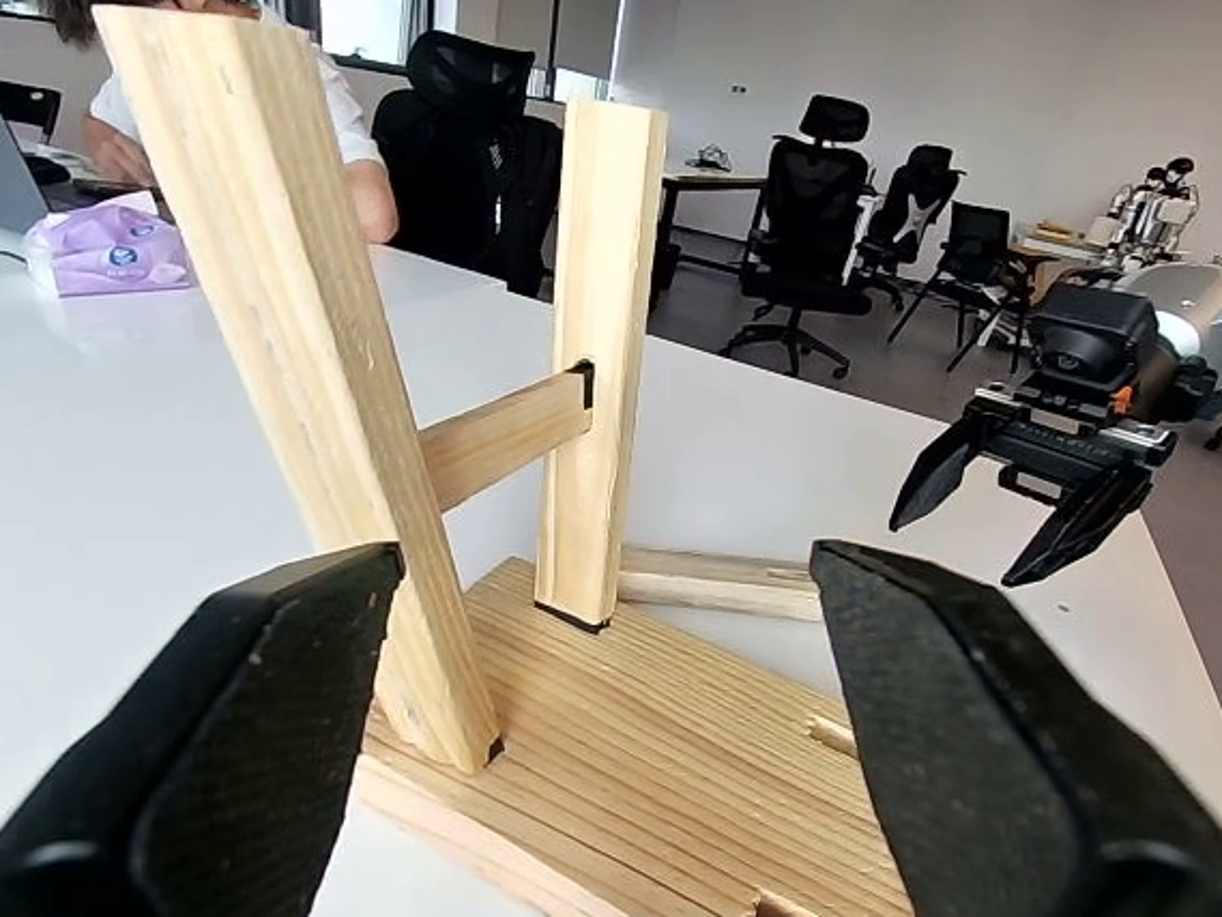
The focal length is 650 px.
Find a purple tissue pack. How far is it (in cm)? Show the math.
Position in the image: (106, 248)
Opposite edges: (97, 205), (115, 294)
Apparent size = sqrt((115 - 97)^2 + (294 - 205)^2) = 91 px
Actual size: about 8.3 cm
Depth = focal length * actual size / apparent size = 650 * 8.3 / 91 = 59.3 cm
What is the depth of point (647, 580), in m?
0.35
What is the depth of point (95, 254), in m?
0.61
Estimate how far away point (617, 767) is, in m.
0.24
